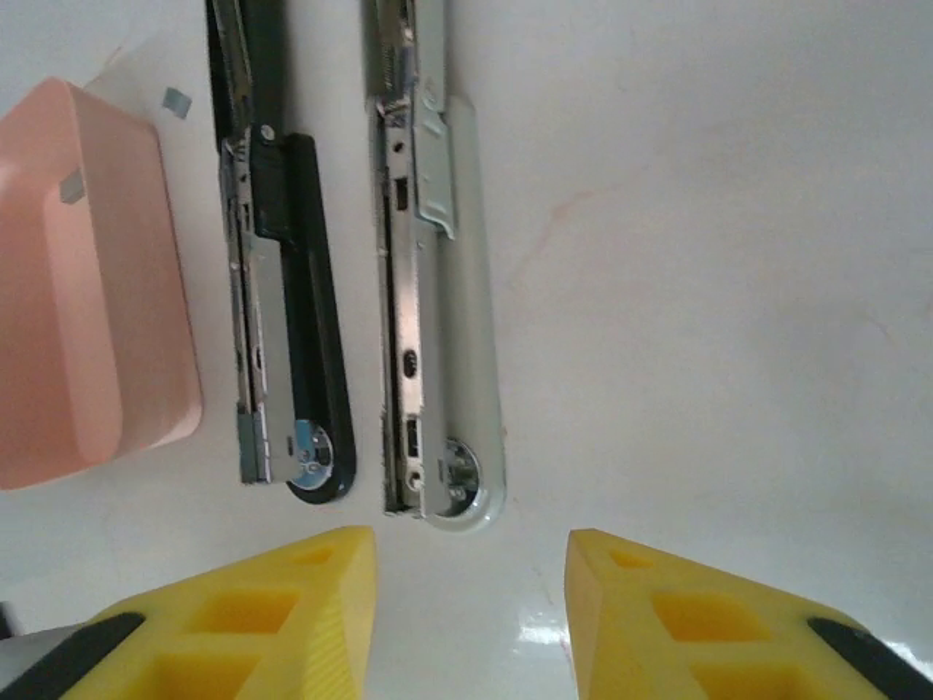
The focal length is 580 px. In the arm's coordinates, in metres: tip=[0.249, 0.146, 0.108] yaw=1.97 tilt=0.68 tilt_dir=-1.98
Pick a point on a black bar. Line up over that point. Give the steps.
Black bar: at (299, 306)
Where the gripper would land: (621, 459)
Offset right in the image ~ -0.127 m
Offset up in the image ~ 0.052 m
Image right, in the arm's axes = (cos(yaw), sin(yaw)) = (cos(1.97), sin(1.97)) = (-0.389, 0.921)
Image up, in the arm's axes = (-sin(yaw), cos(yaw)) = (-0.921, -0.389)
Move = offset right * image right + offset up * image up = -0.127 * (-0.389, 0.921) + 0.052 * (-0.921, -0.389) = (0.002, -0.137) m
Goal = tip + move = (0.249, 0.146) + (0.002, -0.137) = (0.251, 0.009) m
Length of the move = sqrt(0.002**2 + (-0.137)**2) = 0.137 m
Lined up before moving (within 0.02 m)? 0.137 >= 0.02, so no
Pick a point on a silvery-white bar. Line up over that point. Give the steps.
Silvery-white bar: at (445, 292)
Where the gripper would land: (621, 459)
Offset right in the image ~ -0.060 m
Offset up in the image ~ 0.054 m
Image right, in the arm's axes = (cos(yaw), sin(yaw)) = (cos(1.97), sin(1.97)) = (-0.389, 0.921)
Image up, in the arm's axes = (-sin(yaw), cos(yaw)) = (-0.921, -0.389)
Move = offset right * image right + offset up * image up = -0.060 * (-0.389, 0.921) + 0.054 * (-0.921, -0.389) = (-0.026, -0.076) m
Goal = tip + move = (0.249, 0.146) + (-0.026, -0.076) = (0.223, 0.070) m
Length of the move = sqrt((-0.026)**2 + (-0.076)**2) = 0.080 m
Lined up before moving (within 0.02 m)? 0.080 >= 0.02, so no
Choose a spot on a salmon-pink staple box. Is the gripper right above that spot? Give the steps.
Salmon-pink staple box: at (80, 292)
Where the gripper would land: (621, 459)
Offset right in the image ~ -0.309 m
Offset up in the image ~ 0.068 m
Image right, in the arm's axes = (cos(yaw), sin(yaw)) = (cos(1.97), sin(1.97)) = (-0.389, 0.921)
Image up, in the arm's axes = (-sin(yaw), cos(yaw)) = (-0.921, -0.389)
Move = offset right * image right + offset up * image up = -0.309 * (-0.389, 0.921) + 0.068 * (-0.921, -0.389) = (0.058, -0.311) m
Goal = tip + move = (0.249, 0.146) + (0.058, -0.311) = (0.307, -0.165) m
Length of the move = sqrt(0.058**2 + (-0.311)**2) = 0.316 m
Lined up (within 0.02 m)? 0.316 >= 0.02, so no
